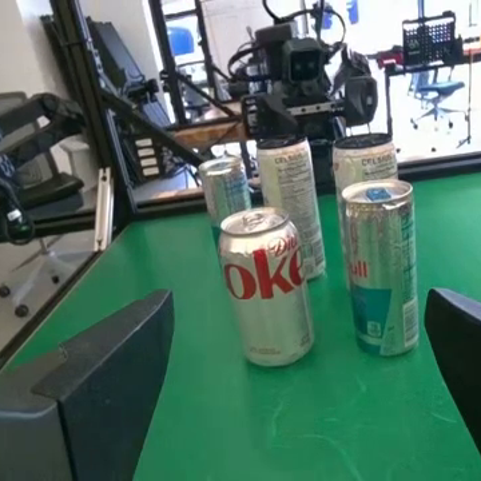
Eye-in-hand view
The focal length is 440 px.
The longest visible dimension of the blue-tabbed can at (380, 199) is 0.143 meters.
The Diet Coke can at (261, 247) measures 0.059 meters across.
The true width of the blue-tabbed can at (380, 199) is 0.051 meters.
Seen from the camera, the blue-tabbed can at (380, 199) lies at a depth of 0.316 meters.
The z-distance from the camera to the Diet Coke can at (261, 247) is 0.328 meters.
The longest measurement of the Diet Coke can at (261, 247) is around 0.131 meters.
